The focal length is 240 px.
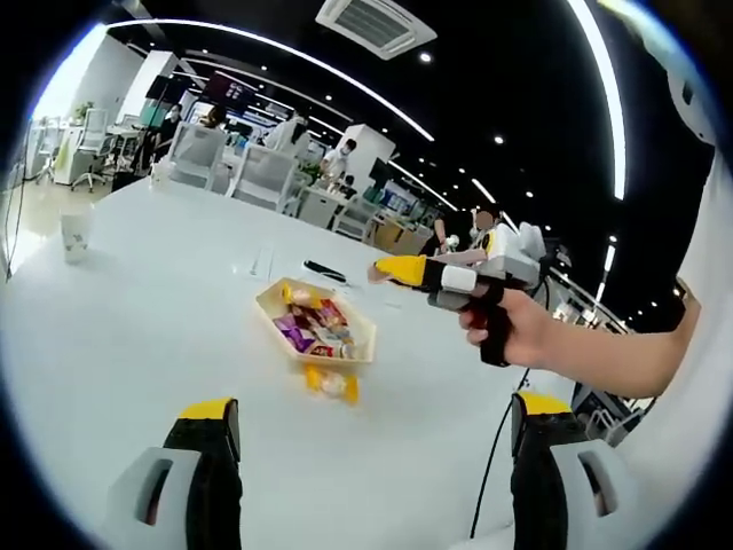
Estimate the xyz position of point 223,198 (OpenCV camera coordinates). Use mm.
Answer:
(-576, -341, 776)

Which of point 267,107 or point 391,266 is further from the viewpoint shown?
point 267,107

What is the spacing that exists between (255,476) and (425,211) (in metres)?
5.695

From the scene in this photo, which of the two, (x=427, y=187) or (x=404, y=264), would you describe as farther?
(x=427, y=187)

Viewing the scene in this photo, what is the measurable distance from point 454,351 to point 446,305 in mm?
421

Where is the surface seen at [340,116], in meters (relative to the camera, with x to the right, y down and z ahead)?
(-0.744, -4.124, 4.812)

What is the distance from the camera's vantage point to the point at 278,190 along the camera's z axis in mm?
1662

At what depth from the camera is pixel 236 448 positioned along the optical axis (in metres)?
0.074

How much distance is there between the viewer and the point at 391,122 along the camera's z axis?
4.455 metres

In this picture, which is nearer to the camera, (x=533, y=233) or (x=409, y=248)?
(x=533, y=233)

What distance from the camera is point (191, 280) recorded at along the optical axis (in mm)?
322

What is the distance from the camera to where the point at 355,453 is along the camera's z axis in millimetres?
224

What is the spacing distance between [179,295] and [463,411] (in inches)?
20.30

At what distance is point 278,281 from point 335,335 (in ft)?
0.455

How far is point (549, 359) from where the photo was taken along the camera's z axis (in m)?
0.215

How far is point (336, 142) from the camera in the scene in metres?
5.418

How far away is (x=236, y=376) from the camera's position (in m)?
0.235
